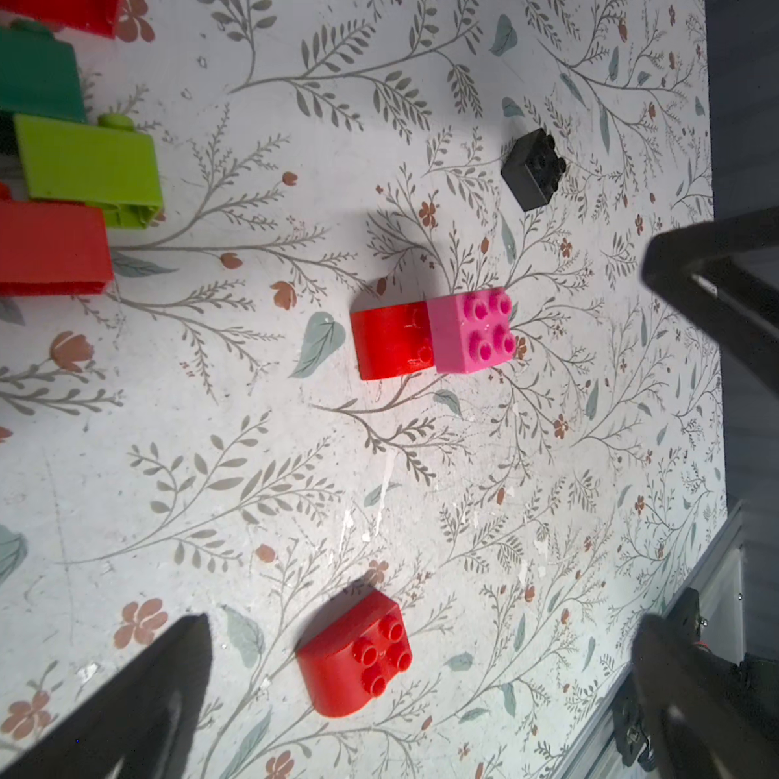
Q1. If the arm adds an item to the left end of the row formed by the black brick at (535, 169) and the loose red brick at (354, 655), which one does it go next to, the black brick at (535, 169) or the loose red brick at (354, 655)?
A1. the loose red brick

Q2. Suppose the robot spins its wrist half a turn around the camera's viewing axis. Would the loose red brick at (354, 655) then appear left or right of the black brick at (535, 169)?
A2. right

Q3. If a level laser beam moves upward across the image from its bottom, which of the black brick at (535, 169) or the loose red brick at (354, 655) does it cross first?
A3. the loose red brick

